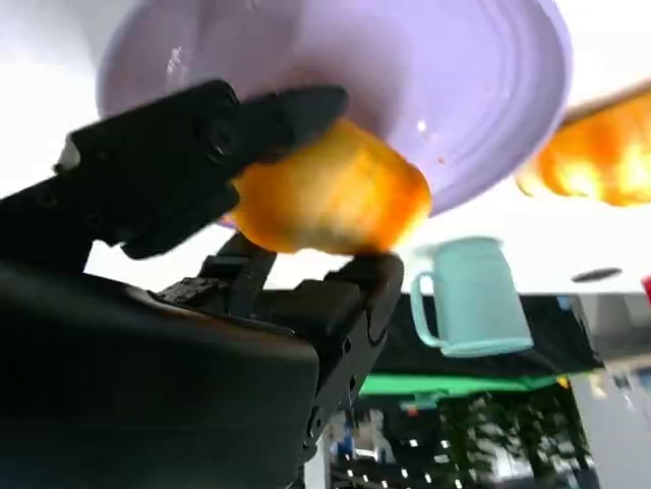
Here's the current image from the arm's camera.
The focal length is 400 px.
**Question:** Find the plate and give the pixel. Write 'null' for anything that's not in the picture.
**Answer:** (458,92)

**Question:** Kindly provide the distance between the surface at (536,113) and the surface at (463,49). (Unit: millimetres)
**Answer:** 45

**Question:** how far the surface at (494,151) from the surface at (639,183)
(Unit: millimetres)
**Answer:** 73

